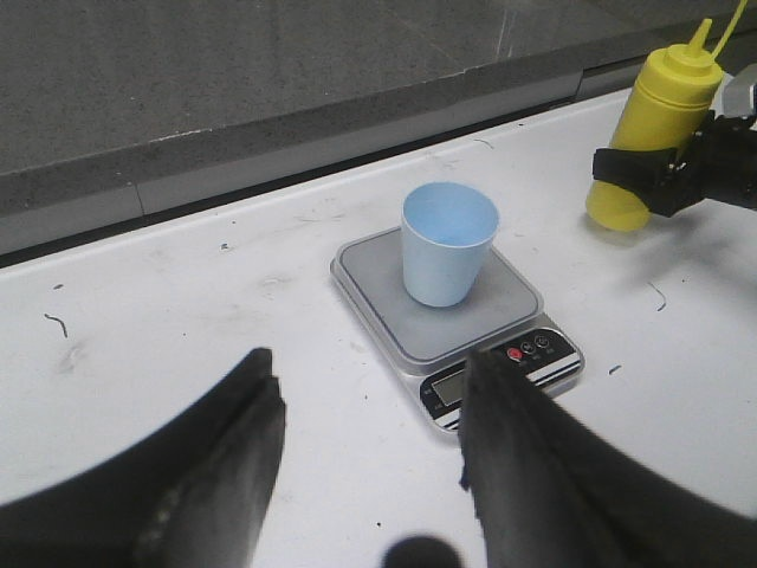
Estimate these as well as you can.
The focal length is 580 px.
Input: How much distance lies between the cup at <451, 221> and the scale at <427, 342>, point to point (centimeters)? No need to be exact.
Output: approximately 10 cm
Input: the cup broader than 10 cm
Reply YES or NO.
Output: NO
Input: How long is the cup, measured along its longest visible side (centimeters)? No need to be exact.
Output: approximately 10 cm
